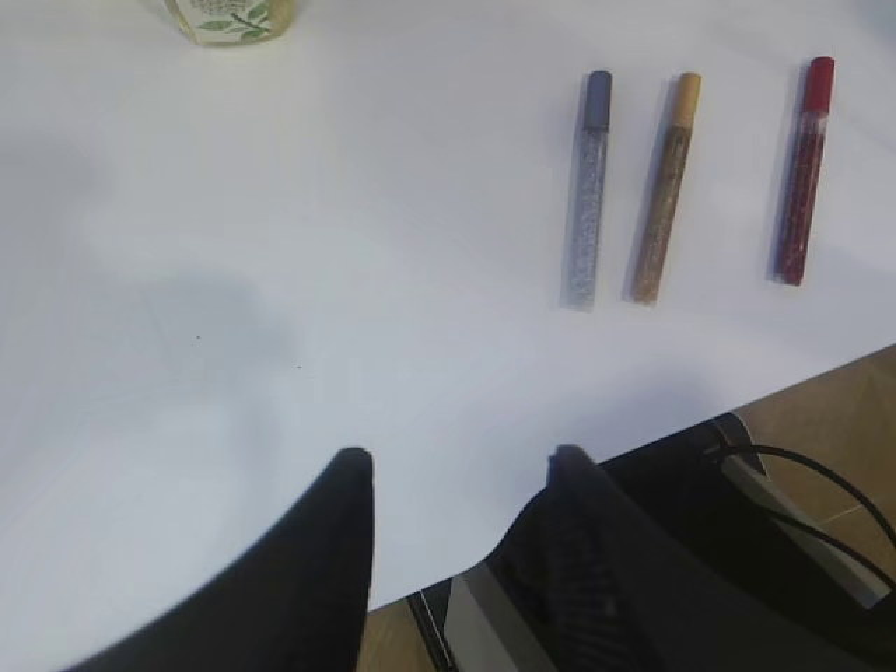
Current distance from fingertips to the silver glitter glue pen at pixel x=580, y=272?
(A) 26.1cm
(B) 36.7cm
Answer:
(A)
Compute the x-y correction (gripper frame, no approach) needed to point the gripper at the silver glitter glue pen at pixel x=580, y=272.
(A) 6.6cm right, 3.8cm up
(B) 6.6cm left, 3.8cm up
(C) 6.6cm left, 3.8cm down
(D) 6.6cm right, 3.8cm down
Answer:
(D)
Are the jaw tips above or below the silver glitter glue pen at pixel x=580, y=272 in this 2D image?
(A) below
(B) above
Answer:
(A)
